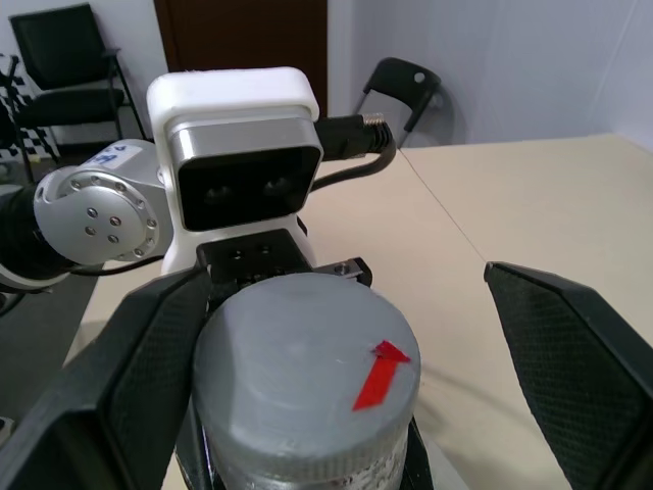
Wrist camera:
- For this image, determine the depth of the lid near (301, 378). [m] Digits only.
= 0.073
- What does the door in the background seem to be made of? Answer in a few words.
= Dark brown wood
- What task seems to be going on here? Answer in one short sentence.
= Robot grippers seem to be handling a jar, perhaps to turn or remove its lid.
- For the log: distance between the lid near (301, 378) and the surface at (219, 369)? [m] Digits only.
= 0.017
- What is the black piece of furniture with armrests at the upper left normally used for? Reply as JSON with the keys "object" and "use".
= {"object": "chair", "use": "sitting on"}
